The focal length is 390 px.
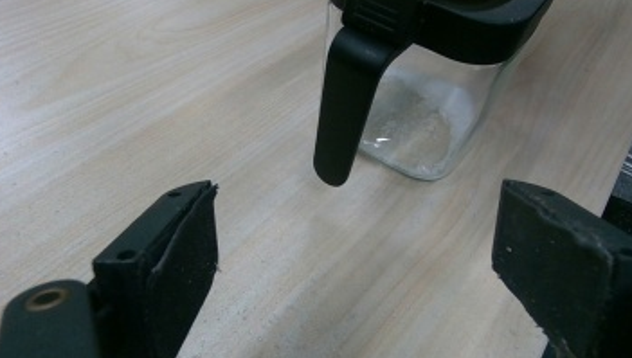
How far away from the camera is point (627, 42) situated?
0.271m

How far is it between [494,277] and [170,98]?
0.570 ft

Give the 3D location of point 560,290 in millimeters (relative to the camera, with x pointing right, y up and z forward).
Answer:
(46, -21, 72)

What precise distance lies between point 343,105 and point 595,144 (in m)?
0.159

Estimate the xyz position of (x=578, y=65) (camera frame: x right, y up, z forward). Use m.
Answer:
(0.171, 0.074, 0.248)

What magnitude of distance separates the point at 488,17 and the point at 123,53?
19.6cm

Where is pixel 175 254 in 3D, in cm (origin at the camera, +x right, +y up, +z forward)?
(-2.7, -1.4, 7.5)

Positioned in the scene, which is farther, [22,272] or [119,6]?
[119,6]

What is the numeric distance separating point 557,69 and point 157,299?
268 millimetres

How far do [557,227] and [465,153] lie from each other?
10.7 centimetres

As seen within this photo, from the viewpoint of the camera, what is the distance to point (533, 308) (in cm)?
8.1

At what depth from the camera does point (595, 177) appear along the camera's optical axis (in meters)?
0.188

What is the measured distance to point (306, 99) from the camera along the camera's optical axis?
209 millimetres

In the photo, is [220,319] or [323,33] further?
[323,33]

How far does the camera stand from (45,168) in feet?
0.558

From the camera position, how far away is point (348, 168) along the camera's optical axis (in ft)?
0.472

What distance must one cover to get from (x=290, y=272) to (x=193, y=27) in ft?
0.572

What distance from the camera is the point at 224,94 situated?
207 millimetres

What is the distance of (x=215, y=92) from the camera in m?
0.208

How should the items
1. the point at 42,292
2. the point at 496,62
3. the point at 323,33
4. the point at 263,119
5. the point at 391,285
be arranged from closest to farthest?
1. the point at 42,292
2. the point at 496,62
3. the point at 391,285
4. the point at 263,119
5. the point at 323,33

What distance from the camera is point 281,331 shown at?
0.134 metres

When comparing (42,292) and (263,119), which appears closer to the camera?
(42,292)

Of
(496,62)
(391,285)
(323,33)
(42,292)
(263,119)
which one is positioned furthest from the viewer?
(323,33)
